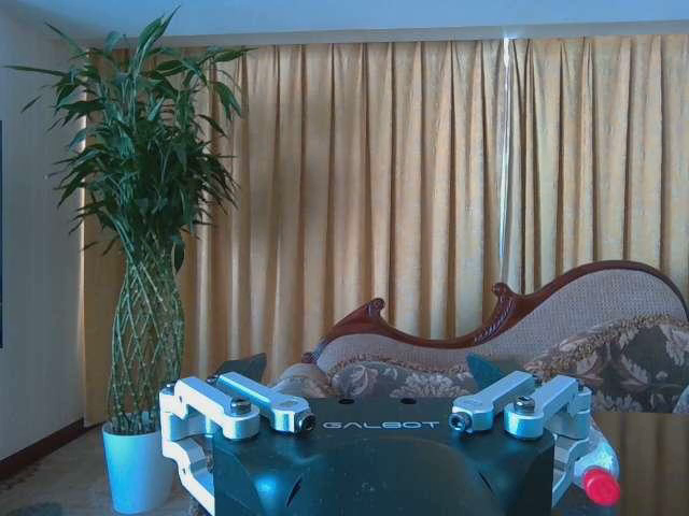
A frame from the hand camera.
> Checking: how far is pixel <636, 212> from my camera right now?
2.405m
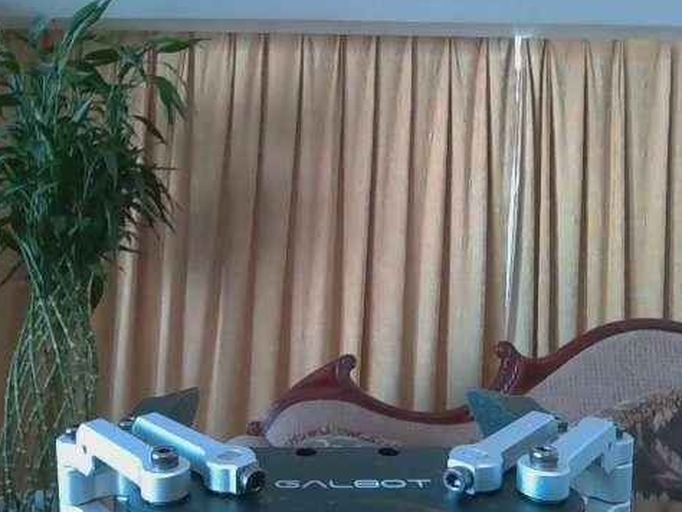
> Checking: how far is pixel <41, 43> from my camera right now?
2.542m
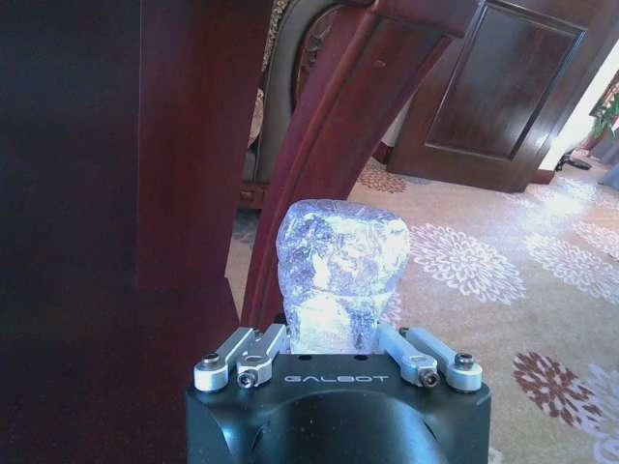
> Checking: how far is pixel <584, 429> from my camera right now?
0.850m
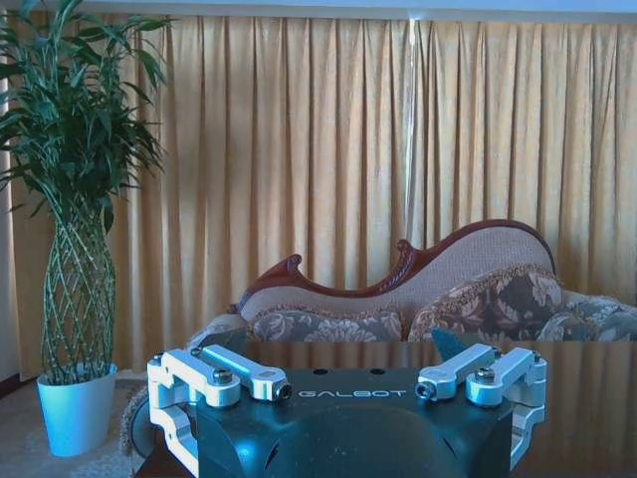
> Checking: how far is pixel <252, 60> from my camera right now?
2.477m
